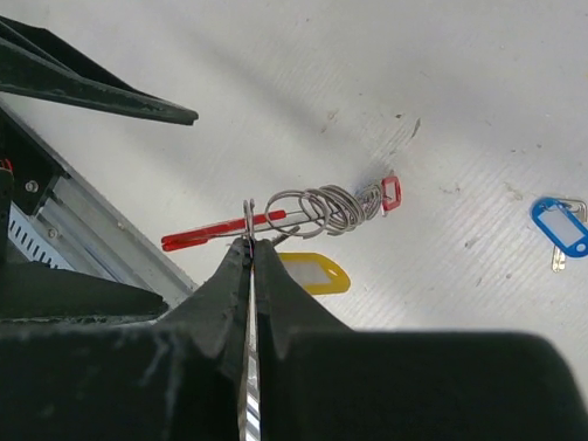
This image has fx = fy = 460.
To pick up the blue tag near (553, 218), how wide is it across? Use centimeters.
Probably around 2.3 centimeters.
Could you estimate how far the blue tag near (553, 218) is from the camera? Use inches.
About 12.7 inches from the camera.
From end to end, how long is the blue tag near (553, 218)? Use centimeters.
5.0 centimeters.
